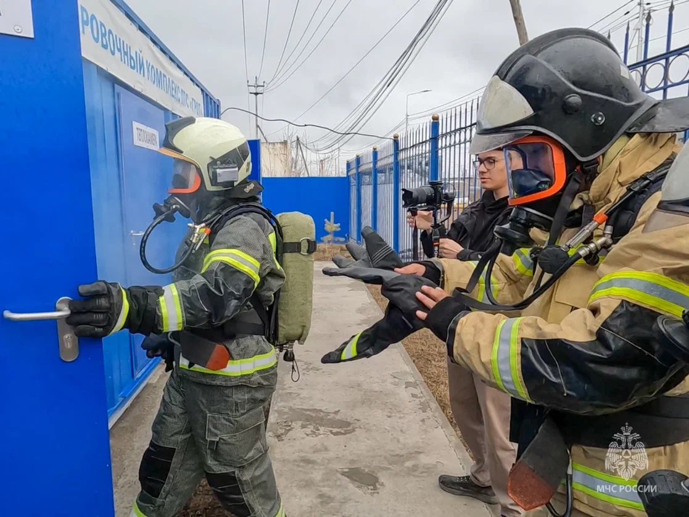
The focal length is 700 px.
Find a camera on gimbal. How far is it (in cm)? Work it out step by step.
Pixel: (430, 204)
Endpoints: (429, 181), (435, 256)
Size in the image = sqrt((435 - 429)^2 + (256 - 181)^2) = 75 px
Real size ≈ 33.2 cm
Depth = focal length * real size / size in the image = 700 * 33.2 / 75 = 309.9 cm
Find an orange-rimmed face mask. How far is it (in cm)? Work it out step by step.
Pixel: (534, 169)
Endpoints: (522, 204), (546, 136)
Size in the image = sqrt((546 - 522)^2 + (204 - 136)^2) = 72 px
Real size ≈ 17.3 cm
Depth = focal length * real size / size in the image = 700 * 17.3 / 72 = 168.2 cm
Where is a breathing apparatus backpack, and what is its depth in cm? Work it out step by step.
Pixel: (296, 273)
Endpoints: (269, 210), (293, 358)
Size in the image = sqrt((293 - 269)^2 + (358 - 210)^2) = 150 px
Real size ≈ 52.3 cm
Depth = focal length * real size / size in the image = 700 * 52.3 / 150 = 244.1 cm
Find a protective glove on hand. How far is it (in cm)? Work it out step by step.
Pixel: (393, 317)
Endpoints: (345, 361), (411, 276)
Size in the image = sqrt((411 - 345)^2 + (361 - 276)^2) = 108 px
Real size ≈ 26.2 cm
Depth = focal length * real size / size in the image = 700 * 26.2 / 108 = 169.8 cm
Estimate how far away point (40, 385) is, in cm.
176.0
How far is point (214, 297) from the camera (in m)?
1.941
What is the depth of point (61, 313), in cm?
171.7
